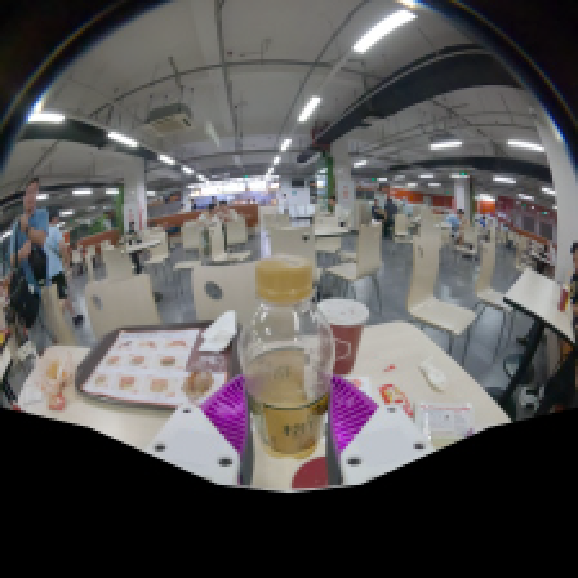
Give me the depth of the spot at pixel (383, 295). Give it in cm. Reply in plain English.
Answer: Close to 258cm.
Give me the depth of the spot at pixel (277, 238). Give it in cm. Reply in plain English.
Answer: Close to 167cm.
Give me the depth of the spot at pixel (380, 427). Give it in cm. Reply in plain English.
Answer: Close to 8cm.
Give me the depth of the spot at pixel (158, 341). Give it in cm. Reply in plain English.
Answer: Close to 49cm.
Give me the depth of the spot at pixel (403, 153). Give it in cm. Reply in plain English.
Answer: Close to 559cm.
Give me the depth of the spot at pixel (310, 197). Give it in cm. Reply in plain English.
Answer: Close to 702cm.
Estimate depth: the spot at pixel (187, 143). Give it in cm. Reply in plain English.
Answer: I'd say 498cm.
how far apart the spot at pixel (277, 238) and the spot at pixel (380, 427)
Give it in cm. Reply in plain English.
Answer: Just about 166cm.
